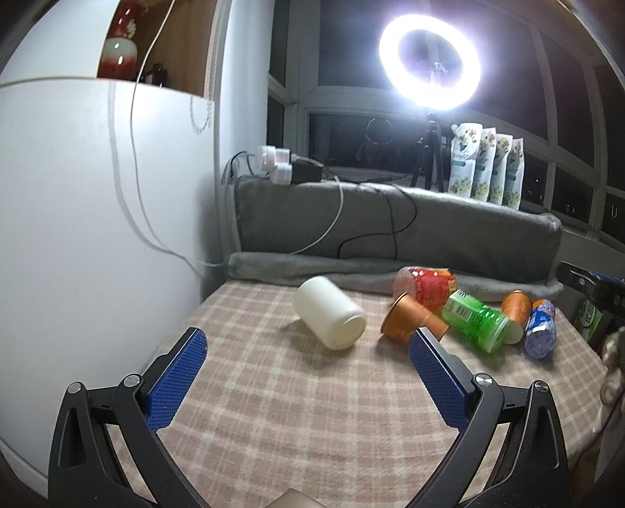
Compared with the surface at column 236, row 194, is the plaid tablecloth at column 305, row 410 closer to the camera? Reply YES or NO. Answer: YES
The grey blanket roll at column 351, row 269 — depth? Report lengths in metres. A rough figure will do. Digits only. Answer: 0.46
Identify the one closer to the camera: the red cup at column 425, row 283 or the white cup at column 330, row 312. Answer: white cup
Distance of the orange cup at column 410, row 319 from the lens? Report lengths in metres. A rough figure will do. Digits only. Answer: 0.30
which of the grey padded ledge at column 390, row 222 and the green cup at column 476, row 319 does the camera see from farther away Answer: grey padded ledge
